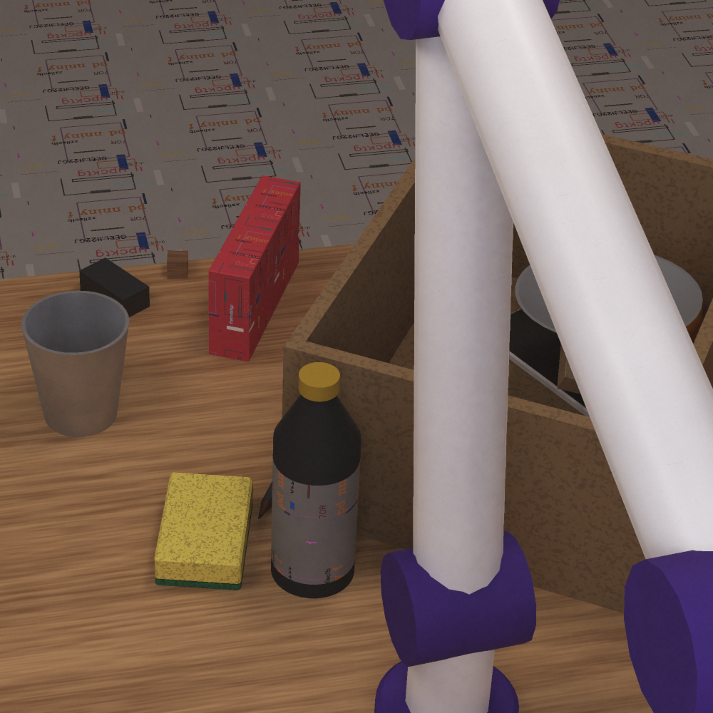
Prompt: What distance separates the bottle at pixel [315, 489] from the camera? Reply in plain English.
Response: It's about 1.52 m away.

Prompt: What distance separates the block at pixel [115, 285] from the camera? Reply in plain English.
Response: It's about 1.86 m away.

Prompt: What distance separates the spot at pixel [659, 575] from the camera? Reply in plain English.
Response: It's about 0.91 m away.

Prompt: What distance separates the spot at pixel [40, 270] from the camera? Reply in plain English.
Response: It's about 3.08 m away.

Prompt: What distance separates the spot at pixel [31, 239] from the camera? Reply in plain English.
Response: It's about 3.15 m away.

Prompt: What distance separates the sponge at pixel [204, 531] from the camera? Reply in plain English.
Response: It's about 1.60 m away.

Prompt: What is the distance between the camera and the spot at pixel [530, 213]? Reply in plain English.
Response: I'd estimate 1.06 m.

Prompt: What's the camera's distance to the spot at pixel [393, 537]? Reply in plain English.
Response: I'd estimate 1.63 m.

